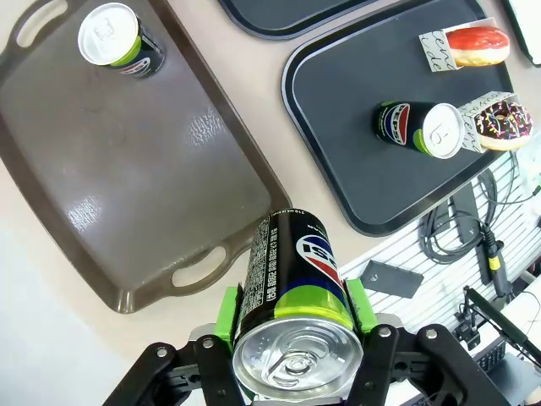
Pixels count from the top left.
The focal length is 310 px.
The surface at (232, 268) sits 40 centimeters from the camera.
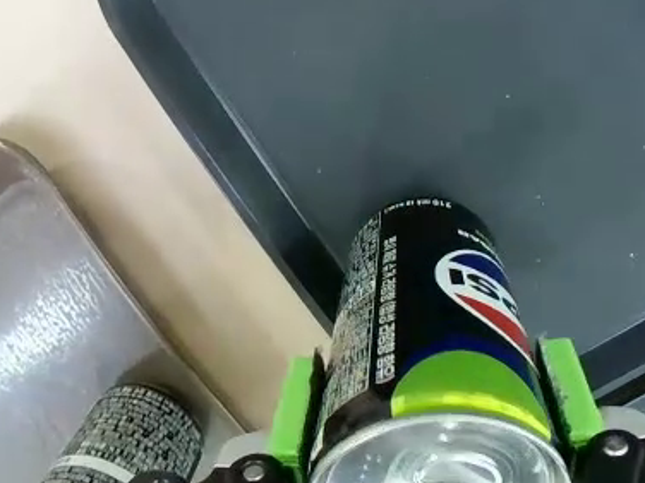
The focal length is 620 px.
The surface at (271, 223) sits 22 centimeters from the camera.
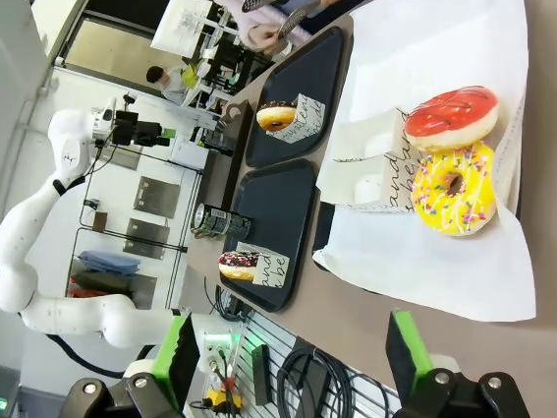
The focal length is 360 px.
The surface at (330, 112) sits 58 centimeters from the camera.
